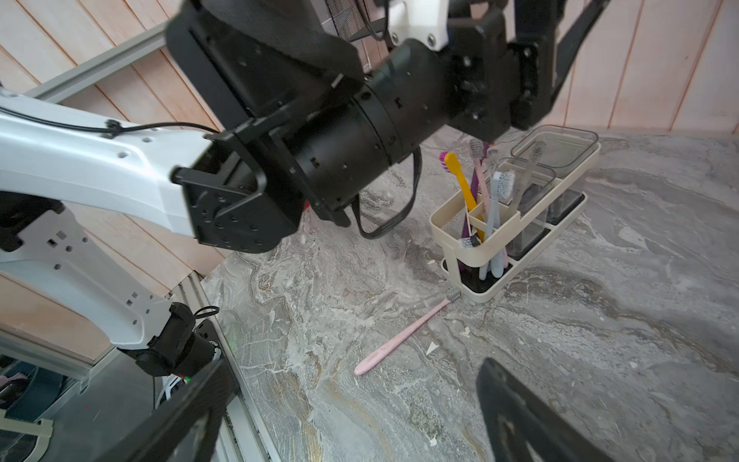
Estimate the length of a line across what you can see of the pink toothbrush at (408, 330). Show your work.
Actual size ≈ 18.6 cm
Edges: (355, 374), (458, 290)
Size in the image = √((458 − 355)² + (374 − 290)²) = 133 px
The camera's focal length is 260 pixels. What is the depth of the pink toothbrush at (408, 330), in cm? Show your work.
Depth = focal length × actual size / size in the image = 260 × 18.6 / 133 = 36.4 cm
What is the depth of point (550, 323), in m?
0.314
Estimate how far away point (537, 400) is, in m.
0.075
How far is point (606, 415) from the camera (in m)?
0.249
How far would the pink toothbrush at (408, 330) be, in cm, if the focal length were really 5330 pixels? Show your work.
Depth = focal length × actual size / size in the image = 5330 × 18.6 / 133 = 745.4 cm
